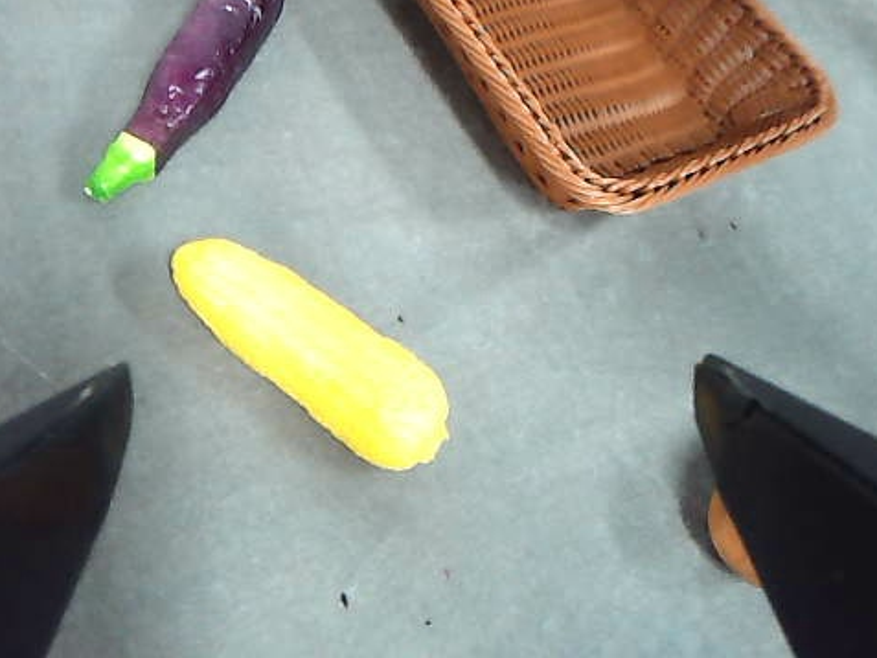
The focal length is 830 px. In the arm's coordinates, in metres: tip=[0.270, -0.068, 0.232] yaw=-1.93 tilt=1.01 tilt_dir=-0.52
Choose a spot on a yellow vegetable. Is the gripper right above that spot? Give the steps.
Yellow vegetable: at (311, 348)
Where the gripper would land: (265, 639)
Error right in the image: about 0.003 m
Error up in the image: about 0.096 m
Image right, in the arm's axes = (cos(yaw), sin(yaw)) = (cos(-1.93), sin(-1.93)) = (-0.352, -0.936)
Image up, in the arm's axes = (-sin(yaw), cos(yaw)) = (0.936, -0.352)
Move = error right * image right + error up * image up = 0.003 * (-0.352, -0.936) + 0.096 * (0.936, -0.352) = (0.089, -0.037) m
Goal = tip + move = (0.270, -0.068) + (0.089, -0.037) = (0.359, -0.105) m
Length of the move = sqrt(0.089^2 + (-0.037)^2) = 0.096 m
Lined up (within 0.02 m)? 0.096 >= 0.02, so no
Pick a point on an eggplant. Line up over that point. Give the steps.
Eggplant: at (199, 63)
Where the gripper would land: (265, 639)
Error right in the image: about -0.060 m
Error up in the image: about 0.235 m
Image right, in the arm's axes = (cos(yaw), sin(yaw)) = (cos(-1.93), sin(-1.93)) = (-0.352, -0.936)
Image up, in the arm's axes = (-sin(yaw), cos(yaw)) = (0.936, -0.352)
Move = error right * image right + error up * image up = -0.060 * (-0.352, -0.936) + 0.235 * (0.936, -0.352) = (0.241, -0.027) m
Goal = tip + move = (0.270, -0.068) + (0.241, -0.027) = (0.511, -0.095) m
Length of the move = sqrt(0.241^2 + (-0.027)^2) = 0.243 m
Lined up to begin with (within 0.02 m)? 0.243 >= 0.02, so no
